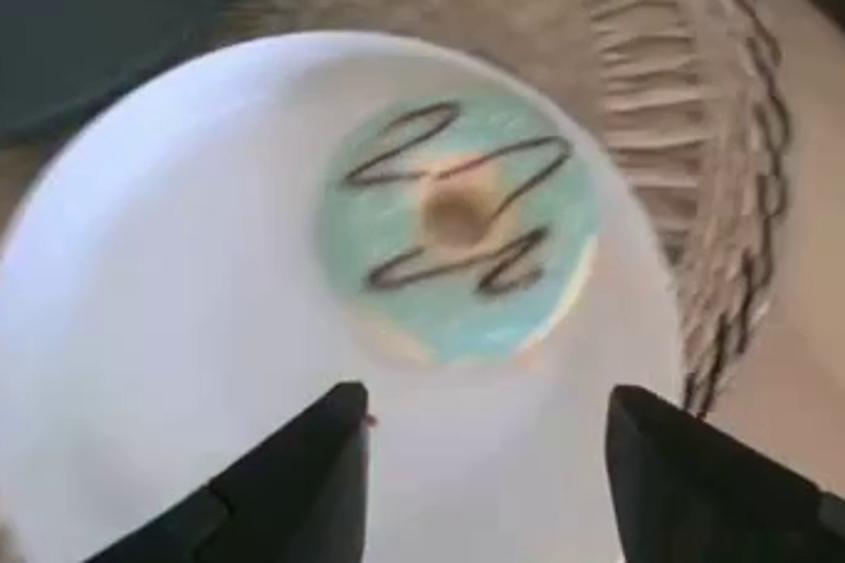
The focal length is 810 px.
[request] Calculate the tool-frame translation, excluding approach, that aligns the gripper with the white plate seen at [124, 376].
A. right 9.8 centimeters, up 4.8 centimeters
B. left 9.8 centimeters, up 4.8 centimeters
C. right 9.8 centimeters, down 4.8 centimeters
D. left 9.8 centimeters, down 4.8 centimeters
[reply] D.
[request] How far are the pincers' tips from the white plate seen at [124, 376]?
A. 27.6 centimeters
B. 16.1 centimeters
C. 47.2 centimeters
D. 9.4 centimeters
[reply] B.
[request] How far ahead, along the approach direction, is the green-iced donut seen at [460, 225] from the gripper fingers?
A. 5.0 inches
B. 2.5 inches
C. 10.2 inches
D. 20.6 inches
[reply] A.
